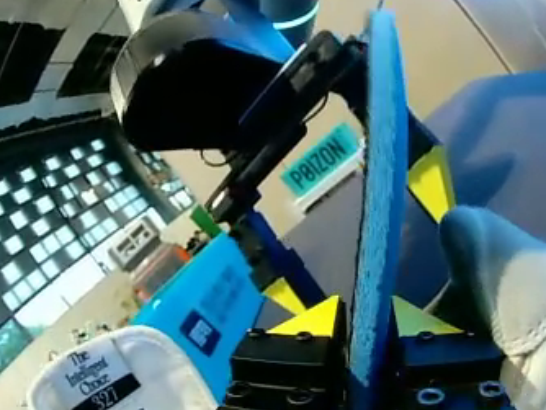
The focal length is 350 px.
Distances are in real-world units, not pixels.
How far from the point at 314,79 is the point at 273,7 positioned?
0.617ft

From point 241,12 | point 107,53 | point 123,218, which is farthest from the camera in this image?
point 123,218

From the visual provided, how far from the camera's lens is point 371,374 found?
8.1cm

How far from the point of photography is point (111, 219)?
6914 mm

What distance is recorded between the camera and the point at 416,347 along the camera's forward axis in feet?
0.250

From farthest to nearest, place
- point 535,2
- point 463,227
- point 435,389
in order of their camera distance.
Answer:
point 535,2 → point 463,227 → point 435,389

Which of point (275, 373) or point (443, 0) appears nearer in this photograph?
point (275, 373)

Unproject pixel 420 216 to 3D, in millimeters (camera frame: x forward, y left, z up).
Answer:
(406, -184, -17)

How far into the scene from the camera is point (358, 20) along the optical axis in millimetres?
1807

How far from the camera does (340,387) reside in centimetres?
8.8

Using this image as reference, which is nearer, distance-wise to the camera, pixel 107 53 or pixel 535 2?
pixel 535 2

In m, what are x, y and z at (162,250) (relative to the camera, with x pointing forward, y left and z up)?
(3.649, 1.226, -0.509)

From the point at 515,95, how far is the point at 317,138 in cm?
184.3

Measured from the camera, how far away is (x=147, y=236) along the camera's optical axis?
3657 mm

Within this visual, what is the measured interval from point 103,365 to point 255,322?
0.455 m

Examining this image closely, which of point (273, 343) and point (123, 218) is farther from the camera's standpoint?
point (123, 218)

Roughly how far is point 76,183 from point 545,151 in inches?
315.86

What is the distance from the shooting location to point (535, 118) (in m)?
0.329

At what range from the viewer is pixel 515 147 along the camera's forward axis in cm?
32.3

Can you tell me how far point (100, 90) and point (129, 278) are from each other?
499.3 centimetres

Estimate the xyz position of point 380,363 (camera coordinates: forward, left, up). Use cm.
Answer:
(8.2, -2.6, -4.3)

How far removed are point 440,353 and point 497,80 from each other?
71.2cm

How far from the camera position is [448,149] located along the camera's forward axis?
0.502m
